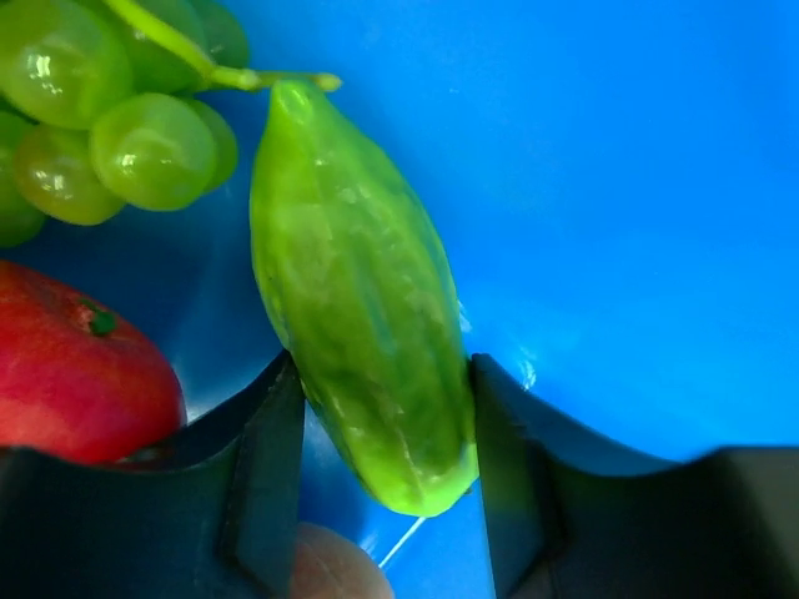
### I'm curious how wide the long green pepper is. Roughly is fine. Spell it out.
two inches

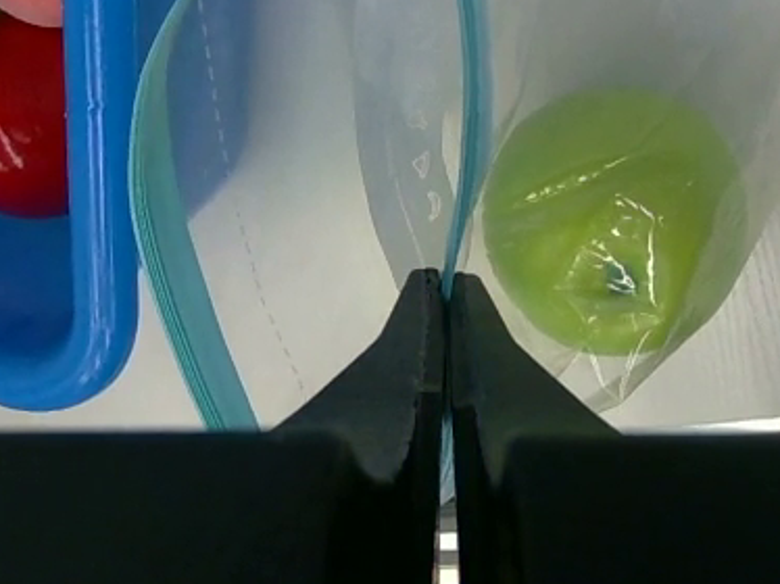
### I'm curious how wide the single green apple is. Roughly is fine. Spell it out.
three inches

